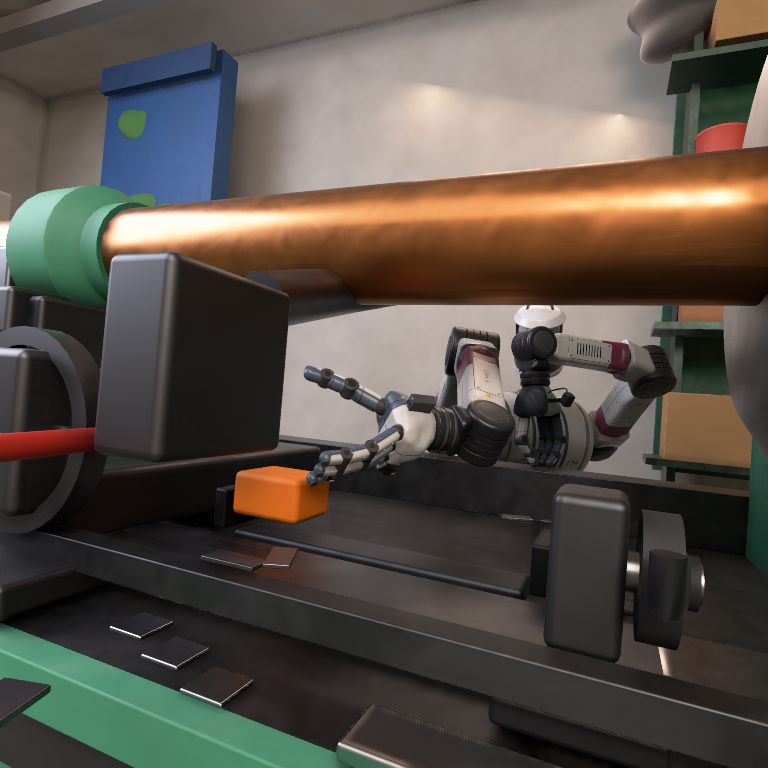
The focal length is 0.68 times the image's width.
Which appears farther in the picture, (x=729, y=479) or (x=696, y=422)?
(x=729, y=479)

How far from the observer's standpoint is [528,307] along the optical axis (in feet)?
4.217

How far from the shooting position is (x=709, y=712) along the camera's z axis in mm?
298

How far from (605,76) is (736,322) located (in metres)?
2.449

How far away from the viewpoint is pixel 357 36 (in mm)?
3152

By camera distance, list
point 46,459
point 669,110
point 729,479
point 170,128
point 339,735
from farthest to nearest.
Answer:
point 170,128 → point 669,110 → point 729,479 → point 46,459 → point 339,735

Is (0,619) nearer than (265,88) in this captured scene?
Yes

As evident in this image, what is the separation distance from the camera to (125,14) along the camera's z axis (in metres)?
3.192

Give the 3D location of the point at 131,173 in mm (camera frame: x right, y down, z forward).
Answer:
(-1534, -1279, 3211)

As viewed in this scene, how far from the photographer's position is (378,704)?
38.0cm

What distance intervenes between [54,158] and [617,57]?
13.446 feet

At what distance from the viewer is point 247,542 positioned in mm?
630

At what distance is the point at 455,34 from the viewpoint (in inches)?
114.38

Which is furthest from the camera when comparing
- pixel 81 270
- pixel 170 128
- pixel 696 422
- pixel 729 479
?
pixel 170 128

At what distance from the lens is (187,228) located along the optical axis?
81.3cm

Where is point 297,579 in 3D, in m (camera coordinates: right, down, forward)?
(-0.085, 0.192, 0.520)

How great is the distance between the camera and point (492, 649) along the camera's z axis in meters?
0.349

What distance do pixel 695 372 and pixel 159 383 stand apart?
7.648ft

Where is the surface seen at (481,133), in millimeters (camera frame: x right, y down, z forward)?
(519, -1335, 2816)

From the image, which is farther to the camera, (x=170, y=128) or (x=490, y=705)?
(x=170, y=128)

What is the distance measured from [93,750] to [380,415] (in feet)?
1.441

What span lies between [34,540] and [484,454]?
0.523m

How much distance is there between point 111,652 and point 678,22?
2.726 meters
